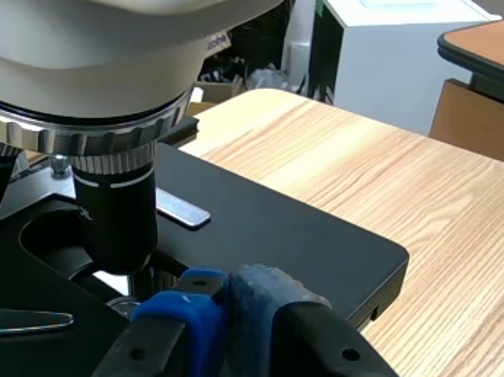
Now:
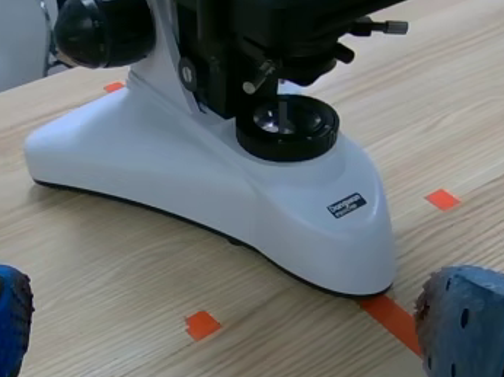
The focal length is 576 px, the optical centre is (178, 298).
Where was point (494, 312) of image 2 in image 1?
on the gripper
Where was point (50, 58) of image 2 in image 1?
out of view
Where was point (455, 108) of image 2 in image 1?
hidden
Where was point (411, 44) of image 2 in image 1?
hidden
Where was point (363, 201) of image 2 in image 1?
out of view
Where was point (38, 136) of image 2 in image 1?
out of view
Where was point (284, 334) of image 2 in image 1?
out of view
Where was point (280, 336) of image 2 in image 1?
out of view
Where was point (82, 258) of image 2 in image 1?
out of view
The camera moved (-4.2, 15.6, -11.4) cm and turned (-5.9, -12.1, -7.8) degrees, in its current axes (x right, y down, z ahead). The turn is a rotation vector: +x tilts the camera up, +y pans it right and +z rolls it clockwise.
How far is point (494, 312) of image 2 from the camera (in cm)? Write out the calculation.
Match in image 1: it moves with the camera, so can't triangulate
Depth ≈ 9.6 cm
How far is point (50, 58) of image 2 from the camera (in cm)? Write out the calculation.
Match in image 1: out of view, so can't triangulate
Depth ≈ 137.6 cm
